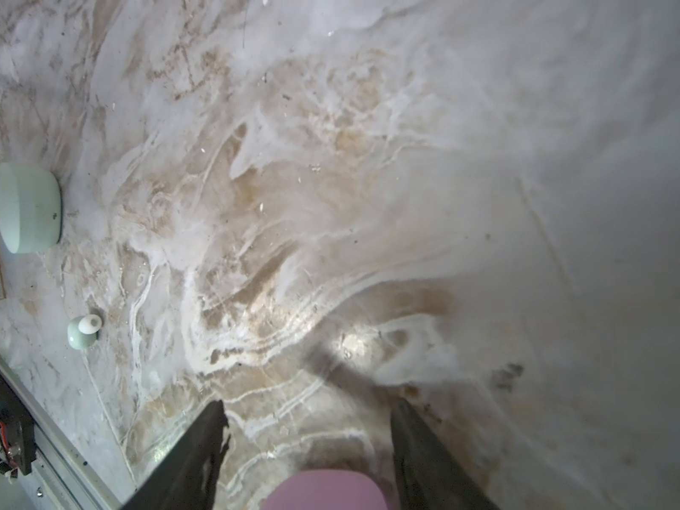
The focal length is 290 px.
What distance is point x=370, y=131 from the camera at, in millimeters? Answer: Around 91 mm.
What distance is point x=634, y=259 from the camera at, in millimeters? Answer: Around 72 mm.
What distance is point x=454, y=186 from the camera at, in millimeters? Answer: Around 84 mm.
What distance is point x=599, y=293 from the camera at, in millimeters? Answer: Around 75 mm.
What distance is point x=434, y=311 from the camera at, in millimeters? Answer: Around 91 mm.
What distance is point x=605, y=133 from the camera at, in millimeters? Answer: Around 71 mm.
